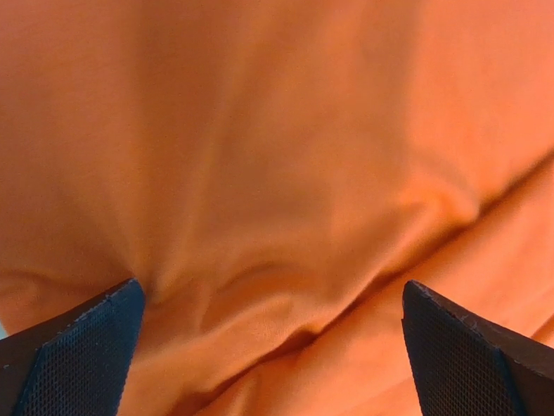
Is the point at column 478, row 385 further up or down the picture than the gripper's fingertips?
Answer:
down
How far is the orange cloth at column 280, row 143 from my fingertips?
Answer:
4.8 cm
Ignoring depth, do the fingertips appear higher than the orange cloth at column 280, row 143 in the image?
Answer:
no
